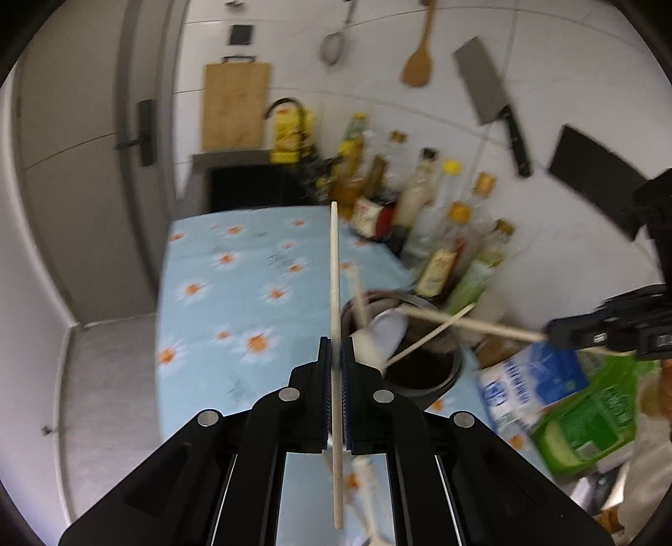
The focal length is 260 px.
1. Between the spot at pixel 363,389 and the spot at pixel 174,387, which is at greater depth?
the spot at pixel 174,387
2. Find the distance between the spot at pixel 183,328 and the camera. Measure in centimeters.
32.8 cm
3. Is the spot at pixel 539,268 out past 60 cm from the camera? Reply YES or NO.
NO
